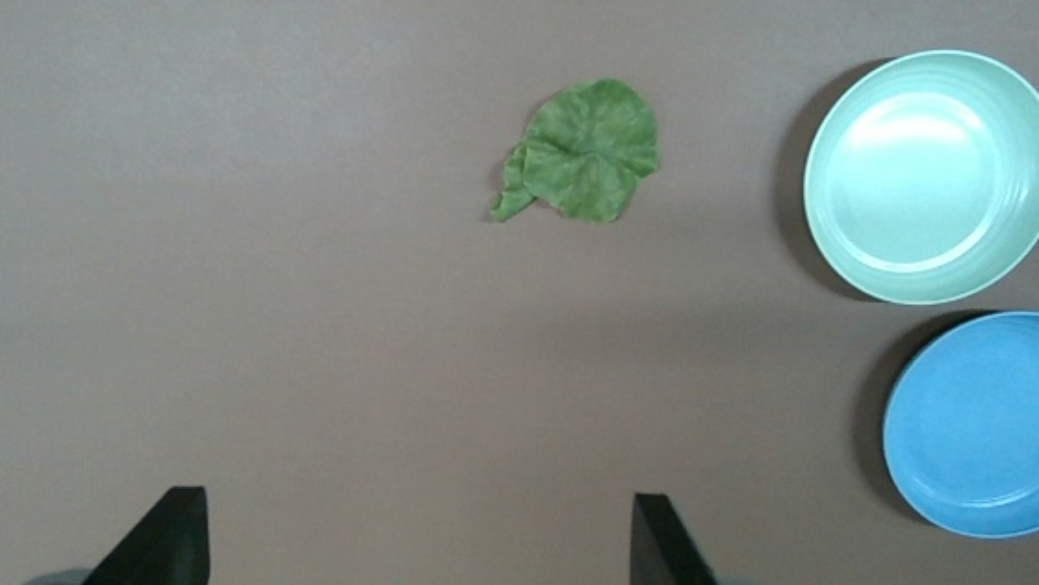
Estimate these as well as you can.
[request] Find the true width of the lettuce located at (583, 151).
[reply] 4.6 inches
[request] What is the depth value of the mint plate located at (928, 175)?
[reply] 22.6 inches
